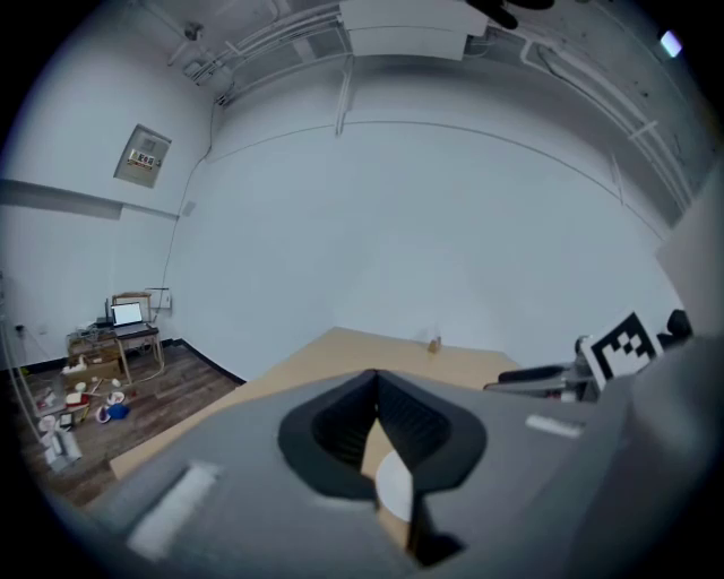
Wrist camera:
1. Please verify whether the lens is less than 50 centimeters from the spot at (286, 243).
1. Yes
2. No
2
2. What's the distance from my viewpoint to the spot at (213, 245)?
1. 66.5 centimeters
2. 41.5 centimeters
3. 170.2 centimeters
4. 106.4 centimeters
4
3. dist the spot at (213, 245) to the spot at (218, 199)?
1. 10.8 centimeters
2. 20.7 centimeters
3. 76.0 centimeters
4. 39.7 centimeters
4
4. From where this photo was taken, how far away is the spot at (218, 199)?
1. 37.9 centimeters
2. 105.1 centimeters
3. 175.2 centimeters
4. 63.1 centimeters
2
